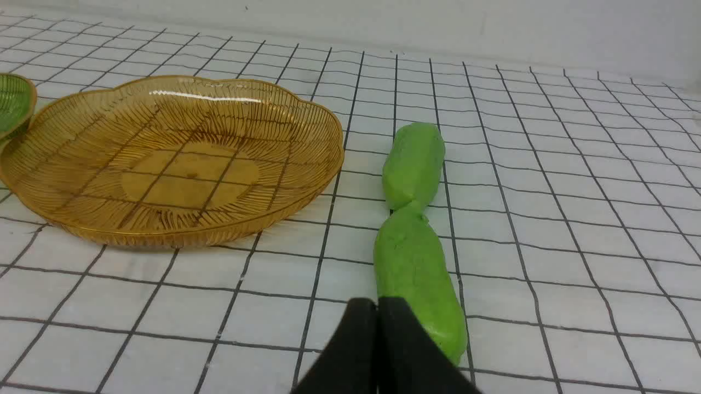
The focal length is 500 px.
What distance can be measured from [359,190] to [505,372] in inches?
7.81

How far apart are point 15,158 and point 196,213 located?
135 mm

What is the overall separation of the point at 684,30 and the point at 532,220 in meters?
0.488

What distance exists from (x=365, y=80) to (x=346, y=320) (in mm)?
570

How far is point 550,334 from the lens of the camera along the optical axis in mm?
315

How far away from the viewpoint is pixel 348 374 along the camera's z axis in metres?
0.082

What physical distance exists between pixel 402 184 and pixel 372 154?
113 millimetres

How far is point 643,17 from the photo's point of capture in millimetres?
690

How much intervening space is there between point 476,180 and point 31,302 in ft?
1.162

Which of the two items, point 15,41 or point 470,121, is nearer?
point 470,121

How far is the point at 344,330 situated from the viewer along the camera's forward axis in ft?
0.318

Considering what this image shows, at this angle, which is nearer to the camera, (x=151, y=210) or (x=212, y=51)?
(x=151, y=210)

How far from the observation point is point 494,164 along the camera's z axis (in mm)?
489

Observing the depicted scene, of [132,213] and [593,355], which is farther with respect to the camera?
[132,213]

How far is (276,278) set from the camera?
33.3 centimetres

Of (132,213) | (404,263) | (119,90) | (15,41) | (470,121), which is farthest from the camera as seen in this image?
(15,41)

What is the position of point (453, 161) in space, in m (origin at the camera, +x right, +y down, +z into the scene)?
(0.091, -0.044, 0.488)

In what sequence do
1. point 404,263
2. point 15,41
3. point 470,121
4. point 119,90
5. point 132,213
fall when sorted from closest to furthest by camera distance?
point 404,263 → point 132,213 → point 119,90 → point 470,121 → point 15,41

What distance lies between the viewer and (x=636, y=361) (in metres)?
0.304

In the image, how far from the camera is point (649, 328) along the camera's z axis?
327mm

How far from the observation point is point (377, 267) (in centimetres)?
30.8

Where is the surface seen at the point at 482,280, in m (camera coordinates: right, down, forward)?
(0.086, 0.053, 0.350)

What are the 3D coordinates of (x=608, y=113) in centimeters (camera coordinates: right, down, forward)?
(30.6, -11.5, 61.8)
